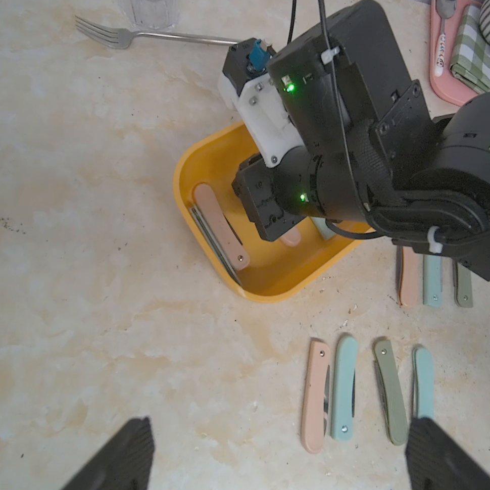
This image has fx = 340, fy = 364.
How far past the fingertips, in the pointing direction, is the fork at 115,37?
about 39cm

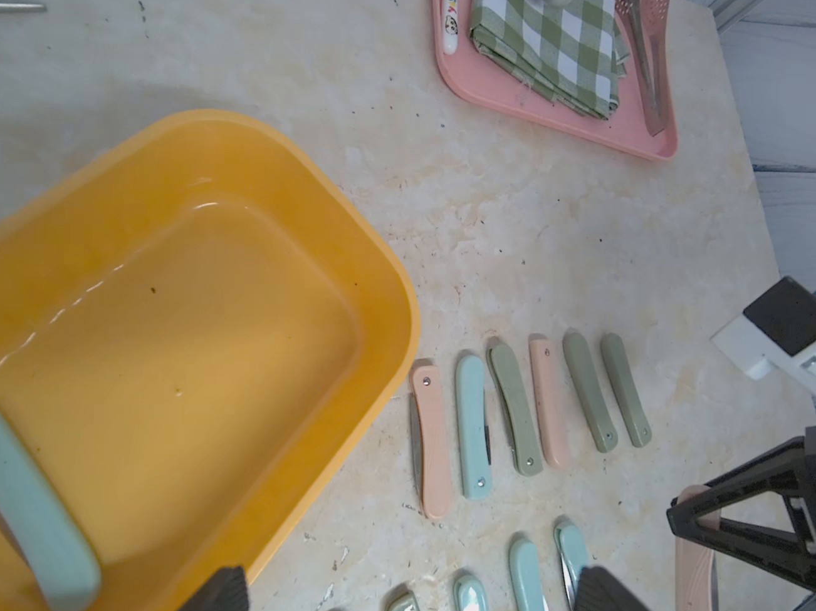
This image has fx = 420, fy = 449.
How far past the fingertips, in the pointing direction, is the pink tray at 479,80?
about 37cm

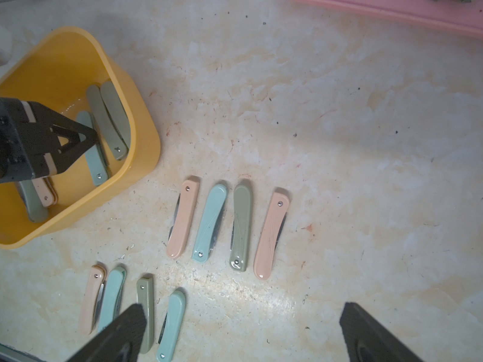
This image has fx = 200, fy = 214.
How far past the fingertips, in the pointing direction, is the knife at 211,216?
about 15cm

